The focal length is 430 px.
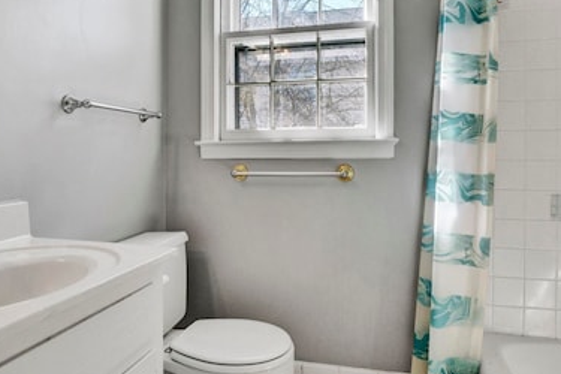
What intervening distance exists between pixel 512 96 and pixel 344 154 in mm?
732

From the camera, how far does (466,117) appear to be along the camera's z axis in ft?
5.40

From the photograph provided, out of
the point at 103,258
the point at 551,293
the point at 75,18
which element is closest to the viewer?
the point at 103,258

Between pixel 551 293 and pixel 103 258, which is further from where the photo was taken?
pixel 551 293

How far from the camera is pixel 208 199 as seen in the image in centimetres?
210

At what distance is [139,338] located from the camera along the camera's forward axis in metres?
1.01

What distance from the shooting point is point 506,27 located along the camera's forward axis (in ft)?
5.89

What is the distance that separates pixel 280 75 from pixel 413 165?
2.47 feet

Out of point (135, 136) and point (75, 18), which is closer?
point (75, 18)

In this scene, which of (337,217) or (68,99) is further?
(337,217)

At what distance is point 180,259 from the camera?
1.91 metres

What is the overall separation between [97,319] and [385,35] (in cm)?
162

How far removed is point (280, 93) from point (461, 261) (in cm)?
108

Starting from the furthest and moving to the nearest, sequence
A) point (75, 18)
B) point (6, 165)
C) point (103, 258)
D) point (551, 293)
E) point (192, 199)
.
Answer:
point (192, 199)
point (551, 293)
point (75, 18)
point (6, 165)
point (103, 258)

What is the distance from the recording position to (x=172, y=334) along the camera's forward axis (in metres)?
1.74

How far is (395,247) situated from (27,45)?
1617mm

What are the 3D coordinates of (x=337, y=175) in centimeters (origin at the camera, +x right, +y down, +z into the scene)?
(25, -5, 192)

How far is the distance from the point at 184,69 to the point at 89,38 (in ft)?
1.96

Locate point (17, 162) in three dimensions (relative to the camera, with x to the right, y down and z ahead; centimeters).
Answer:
(-81, -8, 129)

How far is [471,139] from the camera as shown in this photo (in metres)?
1.64

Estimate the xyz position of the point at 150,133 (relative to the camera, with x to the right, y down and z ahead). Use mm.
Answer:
(-625, -258, 2022)

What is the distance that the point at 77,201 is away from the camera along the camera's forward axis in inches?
61.0

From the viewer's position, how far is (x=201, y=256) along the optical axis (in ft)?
6.97
